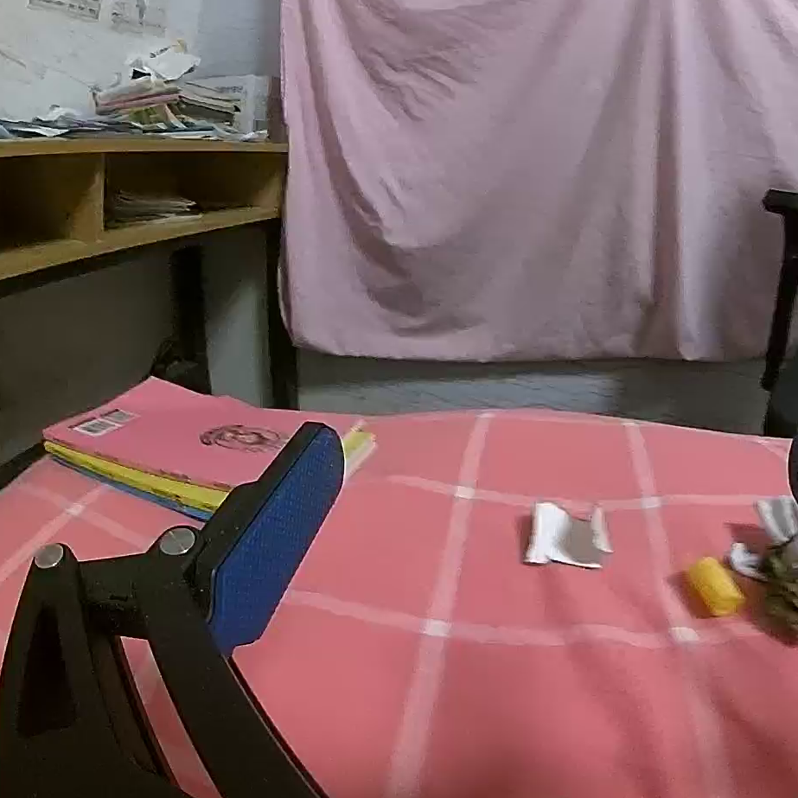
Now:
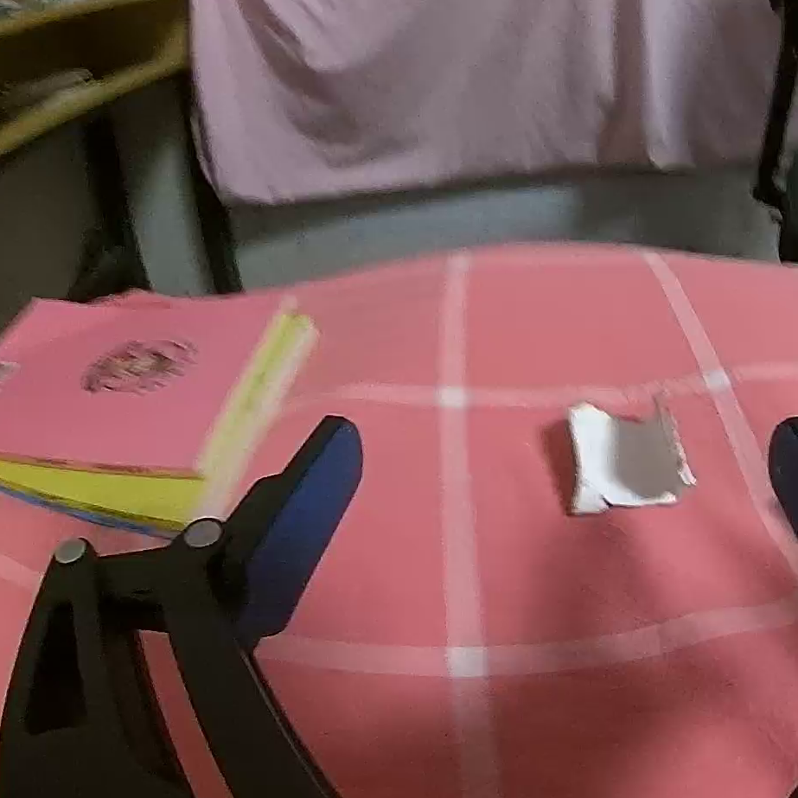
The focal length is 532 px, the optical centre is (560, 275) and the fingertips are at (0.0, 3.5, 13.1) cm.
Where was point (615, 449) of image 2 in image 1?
[563, 531]
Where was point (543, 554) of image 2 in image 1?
[500, 580]
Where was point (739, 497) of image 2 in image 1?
[645, 571]
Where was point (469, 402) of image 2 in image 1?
[475, 496]
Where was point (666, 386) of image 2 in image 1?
[613, 503]
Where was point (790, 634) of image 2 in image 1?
[658, 650]
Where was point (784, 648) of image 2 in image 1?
[650, 657]
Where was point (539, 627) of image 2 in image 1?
[486, 616]
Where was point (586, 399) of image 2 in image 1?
[552, 502]
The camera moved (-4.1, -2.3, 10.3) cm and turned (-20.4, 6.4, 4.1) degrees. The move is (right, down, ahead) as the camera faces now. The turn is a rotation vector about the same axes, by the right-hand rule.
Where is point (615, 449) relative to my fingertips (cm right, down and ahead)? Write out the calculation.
Match in image 1: (563, 531)
Lens distortion: too large to triangulate
Depth ≈ 17.2 cm
Right of the camera ≈ 1.9 cm
Down from the camera ≈ 5.9 cm
Offset = (right, down, depth) - fingertips = (1.9, 5.9, 17.2) - (0.0, 3.5, 13.1) = (1.9, 2.4, 4.1) cm
Between the fingers? no
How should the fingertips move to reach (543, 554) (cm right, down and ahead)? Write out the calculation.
Match in image 1: (500, 580)
Lens distortion: too large to triangulate
Depth ≈ 14.2 cm
Right of the camera ≈ -0.5 cm
Down from the camera ≈ 8.3 cm
Offset = (right, down, depth) - fingertips = (-0.5, 8.3, 14.2) - (0.0, 3.5, 13.1) = (-0.5, 4.8, 1.1) cm
Between the fingers? no
